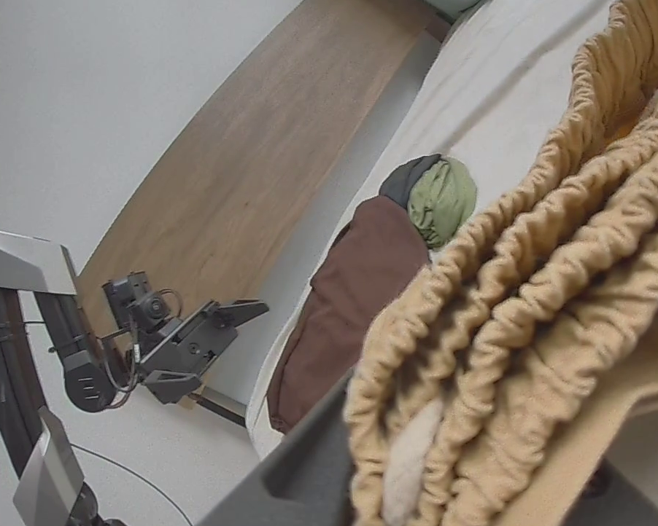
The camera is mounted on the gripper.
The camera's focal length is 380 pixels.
- Distance (the surface at (x=157, y=8), the surface at (x=247, y=337)) (m): 0.981
- Distance (the surface at (x=315, y=114), the surface at (x=93, y=244)) (m): 0.686
- Distance (the surface at (x=138, y=189), the surface at (x=470, y=63)) (m): 0.875
- the surface at (x=157, y=8) camera depth (m): 0.971
- camera depth of the surface at (x=138, y=189) (m): 0.941
- the surface at (x=470, y=63) distance from lens (m): 0.737
- the surface at (x=247, y=337)/the surface at (x=557, y=65) farther from lens: surface at (x=247, y=337)
